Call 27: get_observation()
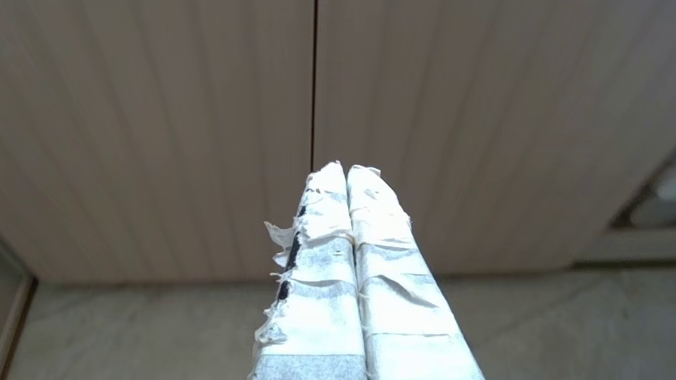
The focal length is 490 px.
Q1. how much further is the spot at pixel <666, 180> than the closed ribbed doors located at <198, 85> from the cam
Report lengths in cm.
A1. 29.0 centimeters

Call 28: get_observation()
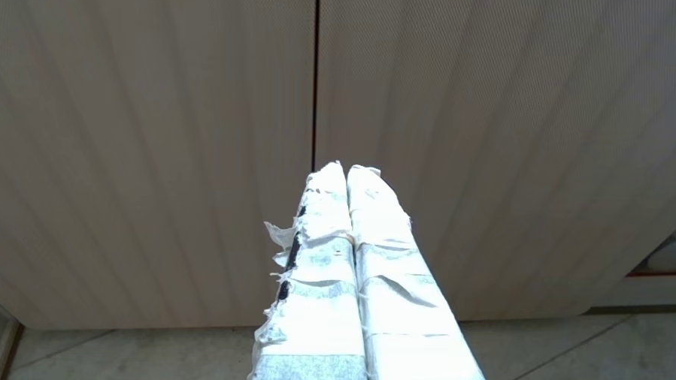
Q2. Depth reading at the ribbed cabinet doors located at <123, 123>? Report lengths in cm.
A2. 38.5 centimeters

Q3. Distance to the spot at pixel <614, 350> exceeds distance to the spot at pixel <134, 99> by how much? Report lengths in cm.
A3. 42.5 centimeters

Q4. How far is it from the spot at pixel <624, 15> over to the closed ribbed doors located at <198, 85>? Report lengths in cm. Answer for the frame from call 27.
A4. 37.7 centimeters

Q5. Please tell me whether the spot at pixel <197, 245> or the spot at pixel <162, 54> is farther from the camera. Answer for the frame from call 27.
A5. the spot at pixel <197, 245>

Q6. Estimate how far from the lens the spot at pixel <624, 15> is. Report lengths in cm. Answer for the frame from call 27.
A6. 43.9 centimeters

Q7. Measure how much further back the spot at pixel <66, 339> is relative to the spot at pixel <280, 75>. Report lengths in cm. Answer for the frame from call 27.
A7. 27.7 centimeters

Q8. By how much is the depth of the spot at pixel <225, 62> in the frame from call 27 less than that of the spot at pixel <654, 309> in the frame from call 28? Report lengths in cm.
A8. 40.1 centimeters

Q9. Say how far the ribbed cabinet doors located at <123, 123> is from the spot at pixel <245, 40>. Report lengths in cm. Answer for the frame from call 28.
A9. 12.9 centimeters

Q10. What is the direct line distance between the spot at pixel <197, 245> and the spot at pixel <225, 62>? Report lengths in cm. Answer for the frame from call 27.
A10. 32.1 centimeters

